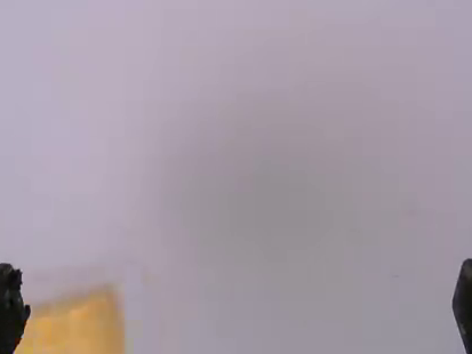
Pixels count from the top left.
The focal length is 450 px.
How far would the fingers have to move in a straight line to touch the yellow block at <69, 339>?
0.169 m
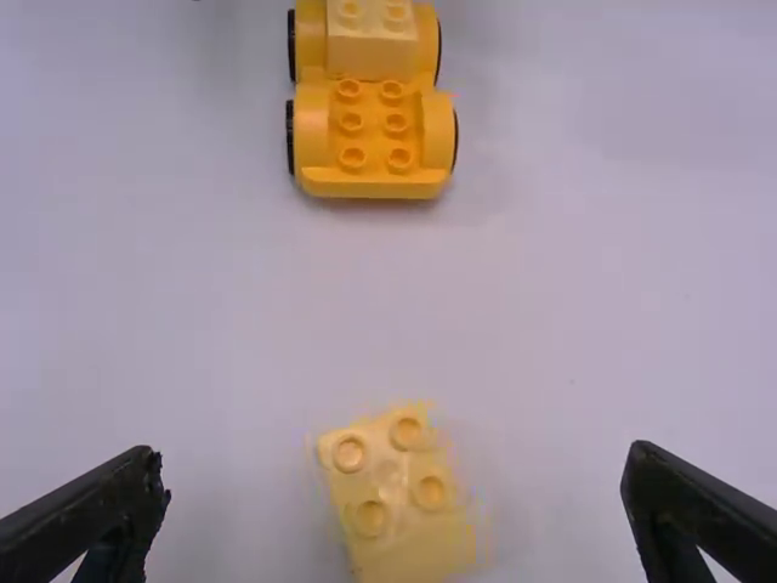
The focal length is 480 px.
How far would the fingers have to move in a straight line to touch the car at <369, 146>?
0.114 m
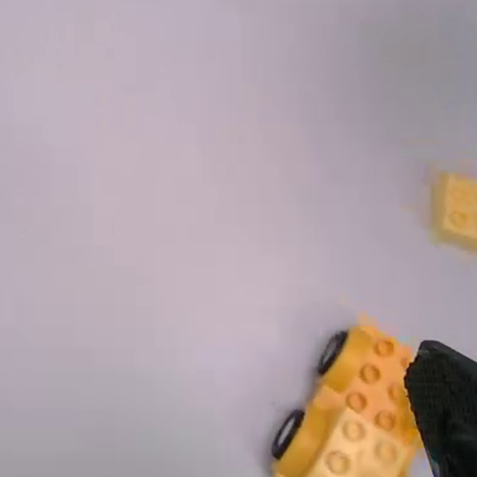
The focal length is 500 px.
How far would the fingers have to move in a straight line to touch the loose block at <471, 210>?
0.267 m
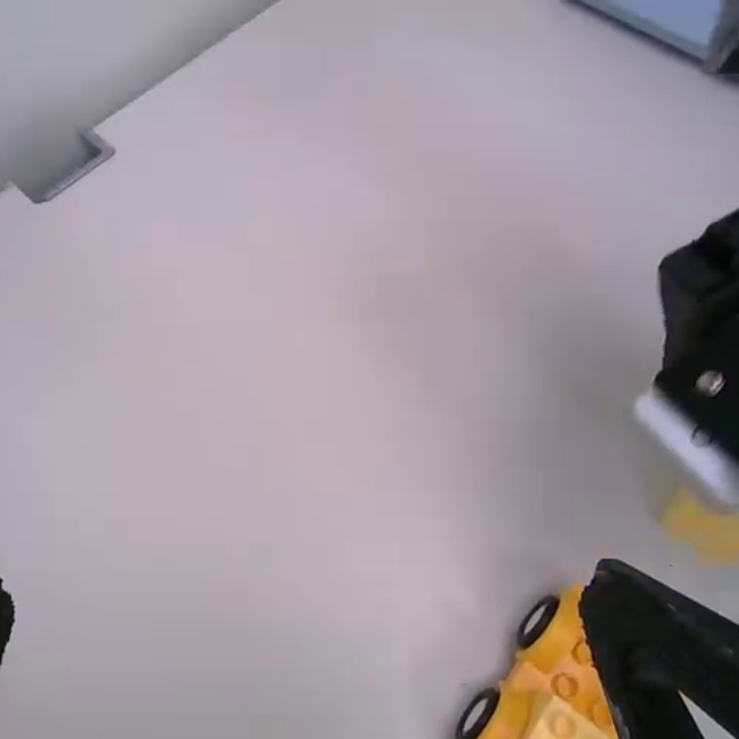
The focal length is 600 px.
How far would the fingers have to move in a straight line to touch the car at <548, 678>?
0.202 m
